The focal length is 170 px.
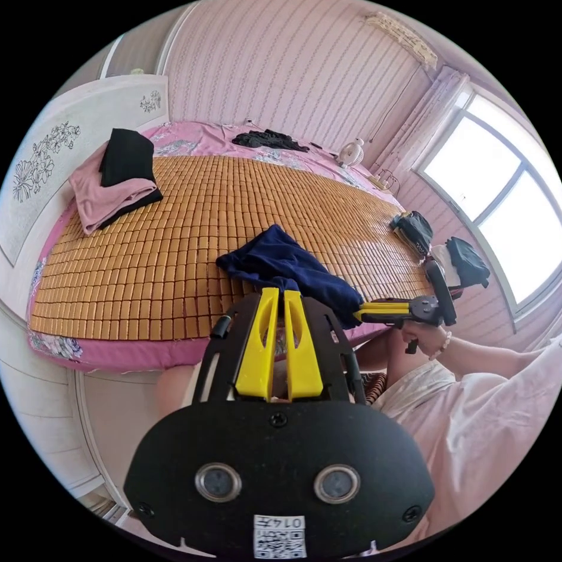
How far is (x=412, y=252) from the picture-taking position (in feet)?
2.92

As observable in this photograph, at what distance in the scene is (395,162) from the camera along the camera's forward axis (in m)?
1.78

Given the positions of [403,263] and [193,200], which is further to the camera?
[403,263]

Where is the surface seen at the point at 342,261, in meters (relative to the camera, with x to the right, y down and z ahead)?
(0.222, -0.074, 0.585)

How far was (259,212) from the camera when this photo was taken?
1.919 feet

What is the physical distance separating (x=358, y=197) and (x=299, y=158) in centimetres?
56.9

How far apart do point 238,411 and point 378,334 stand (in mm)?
710

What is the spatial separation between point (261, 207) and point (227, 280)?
347 millimetres

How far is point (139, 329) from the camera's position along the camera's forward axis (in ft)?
0.90

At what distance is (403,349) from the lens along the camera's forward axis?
17.64 inches

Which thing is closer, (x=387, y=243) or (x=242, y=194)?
(x=242, y=194)

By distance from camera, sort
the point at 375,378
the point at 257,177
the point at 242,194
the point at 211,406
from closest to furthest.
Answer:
the point at 211,406 → the point at 375,378 → the point at 242,194 → the point at 257,177

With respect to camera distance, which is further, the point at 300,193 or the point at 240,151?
the point at 240,151

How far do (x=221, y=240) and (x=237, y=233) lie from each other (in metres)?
0.06

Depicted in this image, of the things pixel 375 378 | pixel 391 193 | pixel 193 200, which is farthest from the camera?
pixel 391 193

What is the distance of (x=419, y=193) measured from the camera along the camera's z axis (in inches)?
65.41

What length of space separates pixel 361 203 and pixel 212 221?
3.203 ft

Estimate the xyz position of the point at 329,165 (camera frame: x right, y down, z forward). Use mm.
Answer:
(428, -1039, 1270)

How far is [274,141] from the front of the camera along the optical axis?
1.15 meters

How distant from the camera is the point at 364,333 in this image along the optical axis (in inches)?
19.33

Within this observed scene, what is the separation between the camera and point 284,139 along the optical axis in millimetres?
1202

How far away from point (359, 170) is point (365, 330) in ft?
6.45

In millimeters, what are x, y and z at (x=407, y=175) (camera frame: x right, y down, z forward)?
(1849, -1578, 1757)
